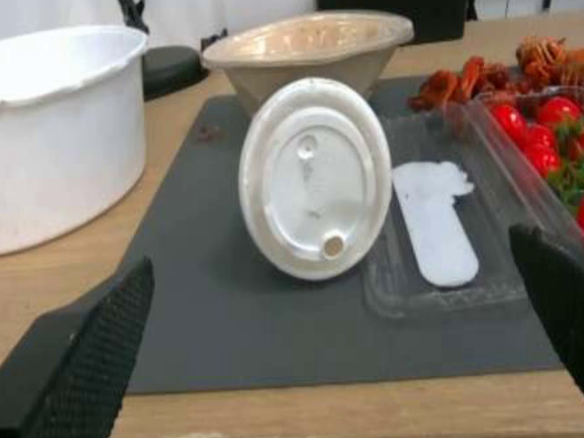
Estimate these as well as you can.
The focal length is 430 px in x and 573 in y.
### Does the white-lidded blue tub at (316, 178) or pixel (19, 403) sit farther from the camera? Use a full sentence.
Of the white-lidded blue tub at (316, 178) and pixel (19, 403), the camera is farther from the white-lidded blue tub at (316, 178).

